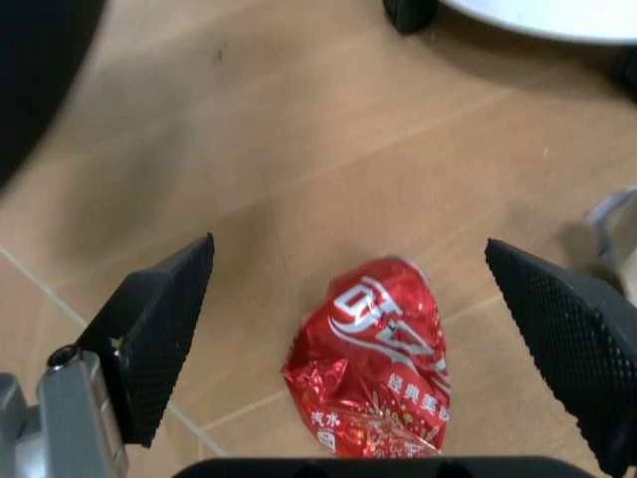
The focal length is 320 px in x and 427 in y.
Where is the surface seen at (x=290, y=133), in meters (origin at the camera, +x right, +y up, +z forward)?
(-0.026, 0.085, 0.341)

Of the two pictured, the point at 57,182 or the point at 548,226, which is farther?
the point at 57,182

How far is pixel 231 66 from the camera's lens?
1.351 feet

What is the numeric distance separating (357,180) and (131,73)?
1.172ft

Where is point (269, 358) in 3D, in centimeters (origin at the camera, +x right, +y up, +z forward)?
(-3.5, -6.7, 24.4)

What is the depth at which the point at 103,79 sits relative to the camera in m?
0.454

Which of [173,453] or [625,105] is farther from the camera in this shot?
[625,105]

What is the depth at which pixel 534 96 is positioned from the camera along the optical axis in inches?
11.99

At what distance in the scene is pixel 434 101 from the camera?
1.065ft

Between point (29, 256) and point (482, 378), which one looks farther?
point (29, 256)

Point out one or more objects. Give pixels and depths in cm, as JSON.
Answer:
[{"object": "crushed red can", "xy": [377, 362], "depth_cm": 17.9}]

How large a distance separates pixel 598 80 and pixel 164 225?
0.427m

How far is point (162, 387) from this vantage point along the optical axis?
8.5cm

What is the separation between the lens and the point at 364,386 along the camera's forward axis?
0.576 feet

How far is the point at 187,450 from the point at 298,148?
8.72 inches

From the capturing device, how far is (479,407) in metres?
0.206

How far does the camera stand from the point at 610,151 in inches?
10.46

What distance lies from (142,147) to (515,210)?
0.386 m
